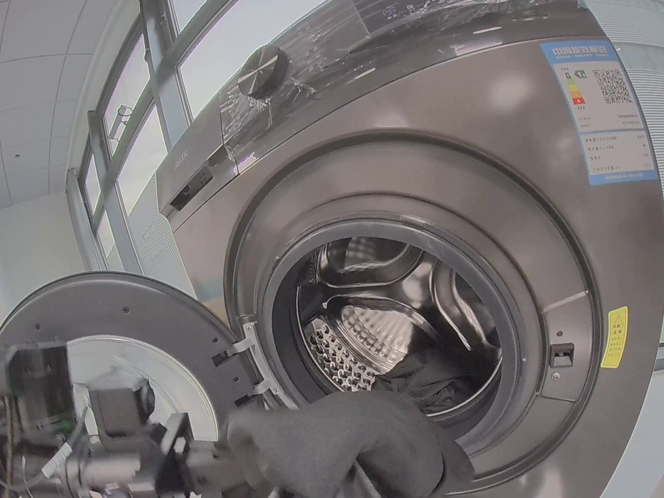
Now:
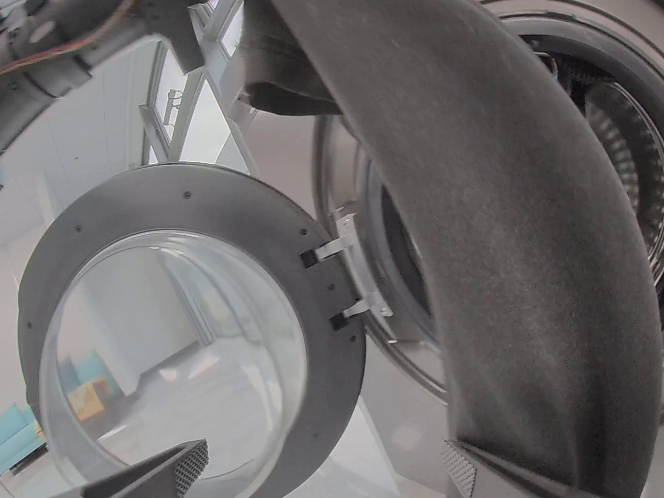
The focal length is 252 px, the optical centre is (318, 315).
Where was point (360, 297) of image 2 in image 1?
[259, 381]
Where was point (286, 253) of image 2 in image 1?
[202, 356]
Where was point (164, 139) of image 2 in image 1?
[106, 151]
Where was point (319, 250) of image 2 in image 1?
[228, 350]
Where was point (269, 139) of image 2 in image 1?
[194, 246]
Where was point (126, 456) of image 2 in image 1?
out of view
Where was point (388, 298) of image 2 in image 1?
[279, 381]
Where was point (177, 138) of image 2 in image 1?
[119, 153]
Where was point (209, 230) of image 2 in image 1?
[144, 338]
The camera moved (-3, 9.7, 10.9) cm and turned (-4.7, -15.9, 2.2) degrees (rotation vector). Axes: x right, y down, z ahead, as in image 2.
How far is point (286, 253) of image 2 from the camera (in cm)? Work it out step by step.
Same point in image 1: (202, 356)
Lens distortion: too large to triangulate
Depth by eye ≈ 25.8 cm
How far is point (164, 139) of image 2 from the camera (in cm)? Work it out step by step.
Same point in image 1: (106, 151)
Lens distortion: too large to triangulate
Depth by eye ≈ 208.2 cm
